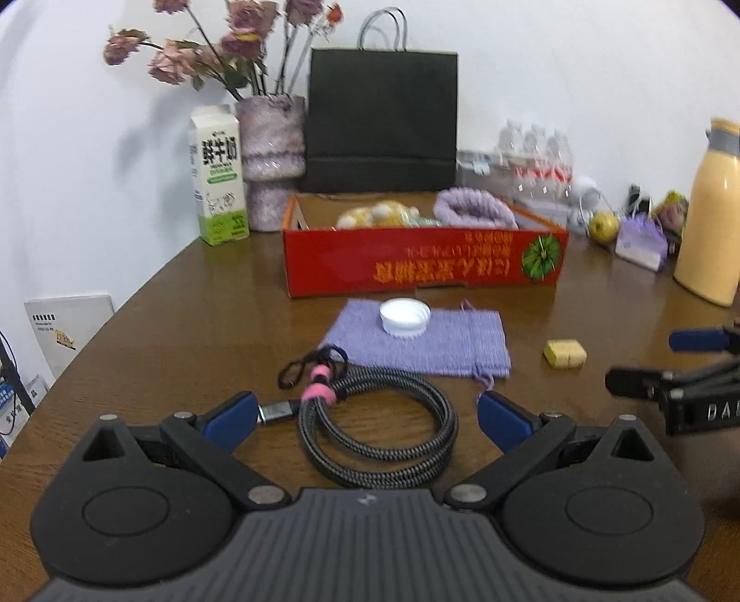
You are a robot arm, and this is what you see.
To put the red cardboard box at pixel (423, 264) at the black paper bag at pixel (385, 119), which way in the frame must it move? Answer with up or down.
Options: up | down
up
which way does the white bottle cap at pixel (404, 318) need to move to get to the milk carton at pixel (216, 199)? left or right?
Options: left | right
left
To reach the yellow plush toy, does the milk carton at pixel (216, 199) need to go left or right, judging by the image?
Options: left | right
right
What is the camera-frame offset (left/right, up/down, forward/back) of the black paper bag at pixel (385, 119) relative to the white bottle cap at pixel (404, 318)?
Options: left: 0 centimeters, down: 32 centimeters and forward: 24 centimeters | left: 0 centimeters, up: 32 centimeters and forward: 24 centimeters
left: 0 centimeters, up: 32 centimeters and forward: 24 centimeters
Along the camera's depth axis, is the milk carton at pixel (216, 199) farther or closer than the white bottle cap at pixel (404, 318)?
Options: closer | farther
farther
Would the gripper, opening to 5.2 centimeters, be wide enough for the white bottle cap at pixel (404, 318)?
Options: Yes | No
Yes
